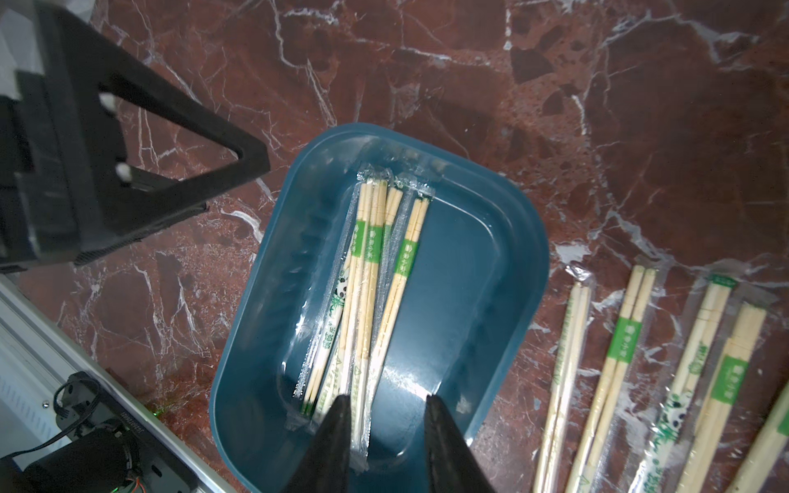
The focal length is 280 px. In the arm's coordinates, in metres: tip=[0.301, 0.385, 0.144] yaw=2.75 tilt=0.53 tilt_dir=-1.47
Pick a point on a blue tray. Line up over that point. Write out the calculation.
Blue tray: pixel (478, 278)
Going straight down, the gripper lands at: (431, 316)
Offset right in the image ≈ 0.034 m
Offset up in the image ≈ 0.029 m
Image right, in the arm's axes = (cos(yaw), sin(yaw)) = (cos(2.75), sin(2.75)) = (-0.924, 0.382)
Image up, in the arm's axes = (-sin(yaw), cos(yaw)) = (-0.382, -0.924)
Move = offset right × image right + offset up × image up = 0.034 × (-0.924, 0.382) + 0.029 × (-0.382, -0.924) = (-0.042, -0.014) m
Target = tip + move = (0.301, 0.385) + (-0.042, -0.014) = (0.259, 0.371) m
Distance to move = √((-0.042)² + (-0.014)²) = 0.044 m
Lined up before the move (within 0.02 m)? 0.044 ≥ 0.02, so no
